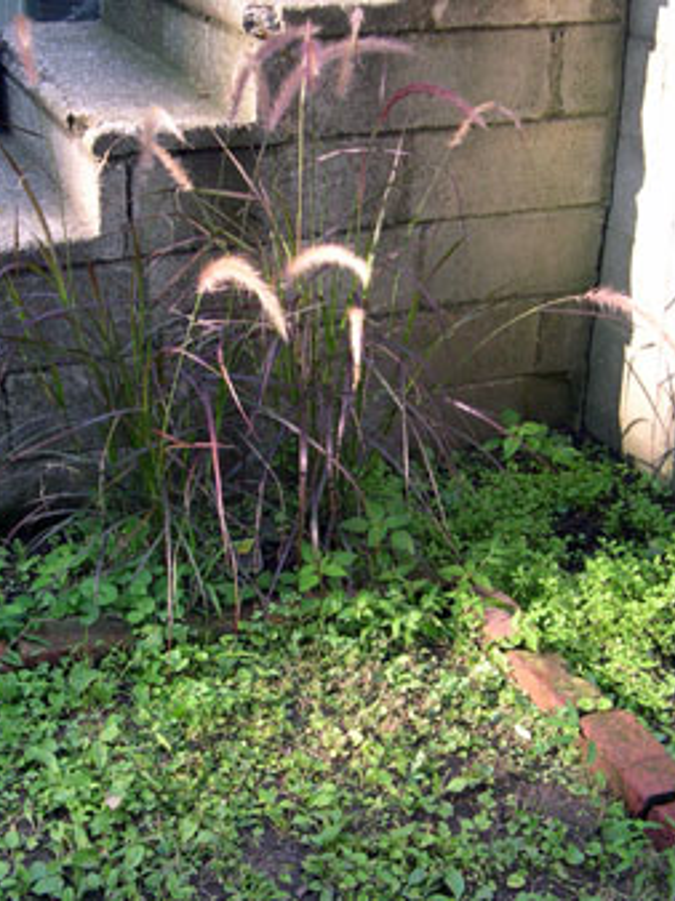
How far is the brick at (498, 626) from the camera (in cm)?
272.1
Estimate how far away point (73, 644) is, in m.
2.689
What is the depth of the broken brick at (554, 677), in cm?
256.8
